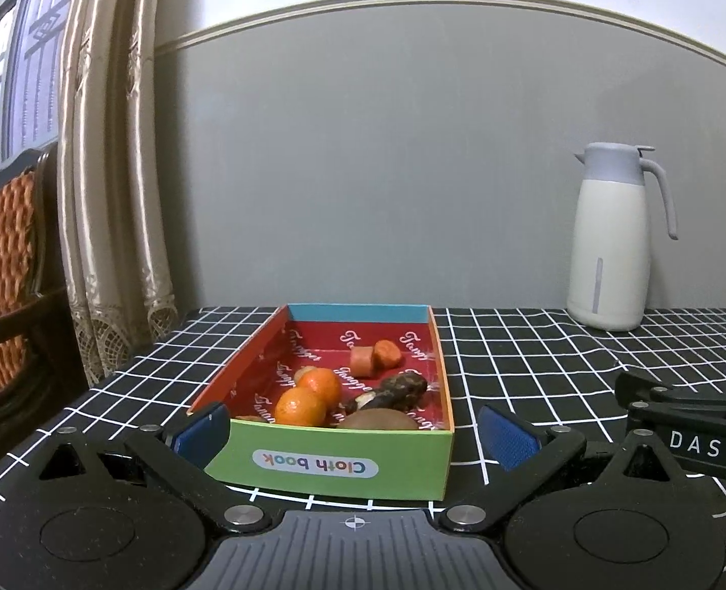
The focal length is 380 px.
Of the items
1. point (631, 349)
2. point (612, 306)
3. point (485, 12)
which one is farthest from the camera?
point (485, 12)

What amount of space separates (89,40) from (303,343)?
66.7cm

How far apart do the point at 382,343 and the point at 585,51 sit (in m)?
0.597

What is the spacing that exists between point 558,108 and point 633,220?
230 mm

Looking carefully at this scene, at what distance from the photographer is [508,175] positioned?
549mm

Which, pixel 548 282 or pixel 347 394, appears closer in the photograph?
pixel 347 394

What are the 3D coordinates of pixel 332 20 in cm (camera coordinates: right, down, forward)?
(-4.9, -47.3, 52.2)

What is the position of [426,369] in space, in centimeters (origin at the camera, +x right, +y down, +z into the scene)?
(6.6, 7.7, 38.5)

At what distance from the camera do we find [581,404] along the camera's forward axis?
0.976 ft

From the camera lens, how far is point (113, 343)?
0.558 metres

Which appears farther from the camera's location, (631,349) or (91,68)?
(91,68)

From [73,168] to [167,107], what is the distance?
0.722 ft

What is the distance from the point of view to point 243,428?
0.204 meters

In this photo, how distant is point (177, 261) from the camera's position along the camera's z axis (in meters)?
0.683

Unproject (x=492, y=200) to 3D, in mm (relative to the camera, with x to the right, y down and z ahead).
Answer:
(206, -151, 563)

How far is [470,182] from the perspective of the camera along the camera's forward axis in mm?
563

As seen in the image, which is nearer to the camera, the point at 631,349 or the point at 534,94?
the point at 631,349

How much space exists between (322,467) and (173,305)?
22.11 inches

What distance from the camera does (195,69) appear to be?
57.8 centimetres

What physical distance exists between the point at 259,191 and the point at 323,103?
0.187 metres

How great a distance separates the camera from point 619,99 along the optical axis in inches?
18.60

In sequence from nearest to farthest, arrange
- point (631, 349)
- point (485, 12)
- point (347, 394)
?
point (347, 394)
point (631, 349)
point (485, 12)

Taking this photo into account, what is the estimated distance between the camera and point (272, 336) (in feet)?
1.237
